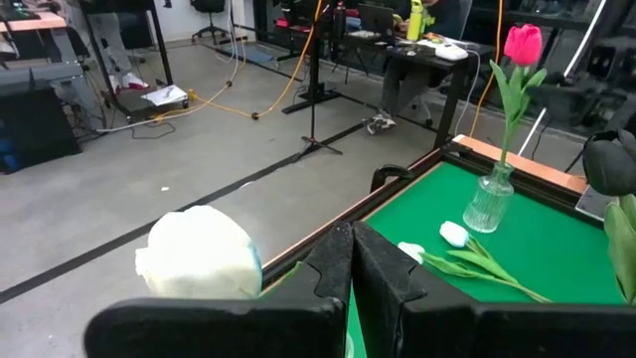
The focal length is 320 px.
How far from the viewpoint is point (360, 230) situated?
9.8 centimetres

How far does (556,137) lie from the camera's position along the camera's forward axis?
269.7cm

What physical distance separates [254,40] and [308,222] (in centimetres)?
385.6

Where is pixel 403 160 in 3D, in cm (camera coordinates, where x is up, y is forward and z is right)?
(15.6, 232.9, 60.1)

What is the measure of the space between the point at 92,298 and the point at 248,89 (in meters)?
2.50

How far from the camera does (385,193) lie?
0.65 metres

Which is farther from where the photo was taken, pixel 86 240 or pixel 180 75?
pixel 180 75

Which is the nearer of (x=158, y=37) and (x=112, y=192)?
(x=112, y=192)

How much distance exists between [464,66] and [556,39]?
5.367 ft

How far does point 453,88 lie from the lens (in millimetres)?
2068

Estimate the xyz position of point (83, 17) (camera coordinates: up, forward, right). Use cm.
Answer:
(122.0, 235.2, -175.5)

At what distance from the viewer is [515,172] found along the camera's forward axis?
0.72 m

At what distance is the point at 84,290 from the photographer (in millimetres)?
1384

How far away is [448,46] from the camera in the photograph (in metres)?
2.01

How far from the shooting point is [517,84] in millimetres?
424

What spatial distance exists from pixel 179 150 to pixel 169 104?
680mm

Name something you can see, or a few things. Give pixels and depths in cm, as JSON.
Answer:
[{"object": "white tulip", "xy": [199, 253], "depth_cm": 10.1}]

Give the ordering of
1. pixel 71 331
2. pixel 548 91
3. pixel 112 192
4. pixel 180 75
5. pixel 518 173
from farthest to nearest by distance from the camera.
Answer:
1. pixel 180 75
2. pixel 112 192
3. pixel 71 331
4. pixel 518 173
5. pixel 548 91
